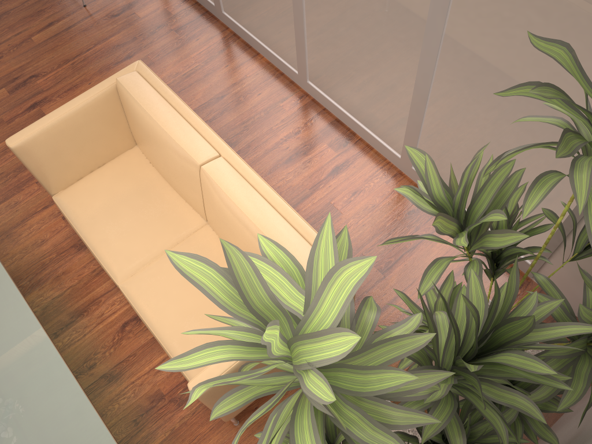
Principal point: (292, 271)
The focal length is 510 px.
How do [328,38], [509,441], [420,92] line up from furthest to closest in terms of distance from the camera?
[328,38] > [420,92] > [509,441]

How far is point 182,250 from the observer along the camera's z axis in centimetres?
276

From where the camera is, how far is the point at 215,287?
101 cm

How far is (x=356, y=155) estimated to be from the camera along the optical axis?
11.3ft

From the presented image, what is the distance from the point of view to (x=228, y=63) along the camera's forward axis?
3.92 meters

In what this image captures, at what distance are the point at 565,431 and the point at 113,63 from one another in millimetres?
3926

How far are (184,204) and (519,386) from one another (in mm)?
1938

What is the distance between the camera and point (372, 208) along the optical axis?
327cm

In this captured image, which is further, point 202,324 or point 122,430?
point 122,430

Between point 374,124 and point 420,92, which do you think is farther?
point 374,124

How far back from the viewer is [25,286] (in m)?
3.20

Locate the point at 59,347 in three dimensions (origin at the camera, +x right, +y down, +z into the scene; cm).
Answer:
(-137, 45, 300)

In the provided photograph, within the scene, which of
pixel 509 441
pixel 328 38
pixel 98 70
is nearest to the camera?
pixel 509 441

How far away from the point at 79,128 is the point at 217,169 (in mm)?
947

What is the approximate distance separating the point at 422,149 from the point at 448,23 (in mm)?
844

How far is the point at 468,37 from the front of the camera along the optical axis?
7.35 ft

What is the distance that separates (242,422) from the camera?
2743 millimetres

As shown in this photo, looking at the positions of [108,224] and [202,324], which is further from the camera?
[108,224]

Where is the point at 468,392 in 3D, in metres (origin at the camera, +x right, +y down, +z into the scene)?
(0.57, 0.39, 1.64)

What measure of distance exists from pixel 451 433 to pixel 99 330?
2.19m

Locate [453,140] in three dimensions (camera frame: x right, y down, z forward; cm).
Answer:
(87, -71, 276)

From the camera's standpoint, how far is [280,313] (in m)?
1.01

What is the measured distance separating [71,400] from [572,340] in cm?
204
